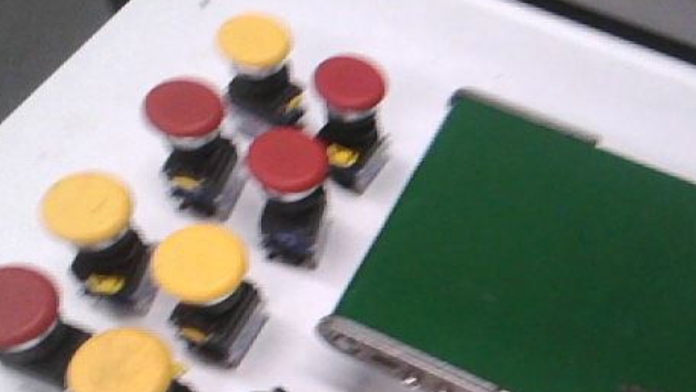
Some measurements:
Query: To make space for a caption beside the large red button seen at column 287, row 158, away from the yellow button seen at column 88, row 207, should the image be padded on the left or right edge?
Result: right
Query: Of the two upright gridlines in a rule-of-thirds overlay, which one, right or left, is closer to the yellow button seen at column 88, row 207?
Result: left
